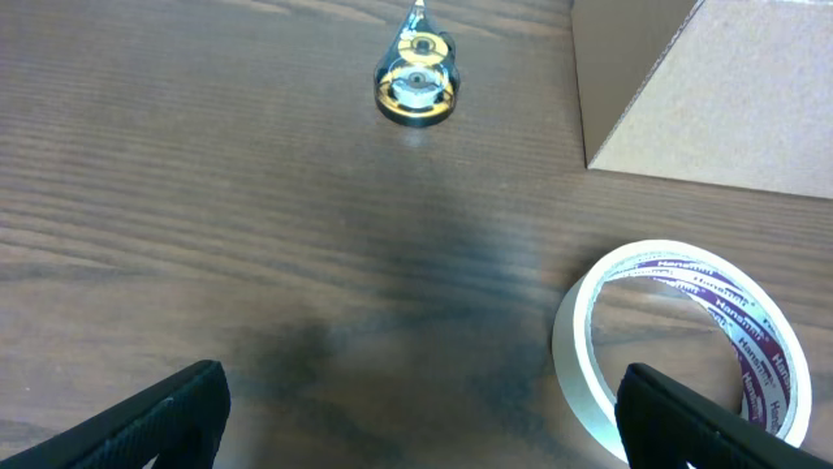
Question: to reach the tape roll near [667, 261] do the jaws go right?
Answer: Yep.

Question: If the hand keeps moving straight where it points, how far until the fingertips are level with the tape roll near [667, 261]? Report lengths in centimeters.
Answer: The fingertips would come level with the tape roll near [667, 261] after a forward move of 8.8 cm.

